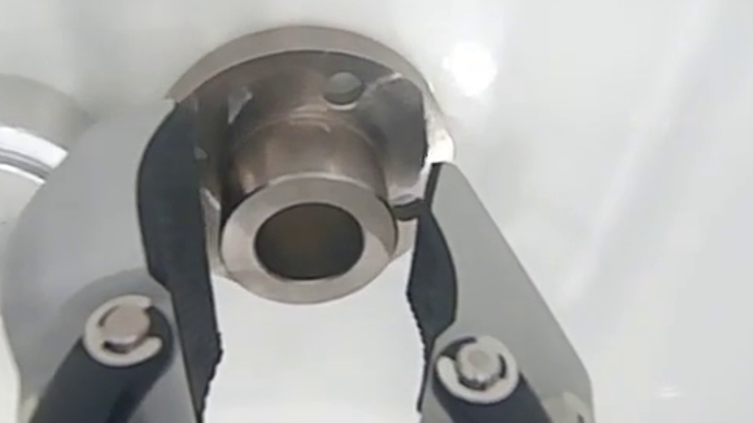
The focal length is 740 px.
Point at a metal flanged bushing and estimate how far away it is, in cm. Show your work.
Position in the image: (323, 134)
Edges: (289, 30), (352, 291)
Apparent size = √((352 − 289)² + (291 − 30)²) = 268 px
Actual size ≈ 4.9 cm
Distance from the camera = focal length × actual size / apparent size = 740 × 4.9 / 268 = 13.5 cm
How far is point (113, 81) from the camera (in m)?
0.130
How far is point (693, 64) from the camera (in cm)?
13.7
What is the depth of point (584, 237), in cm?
16.3
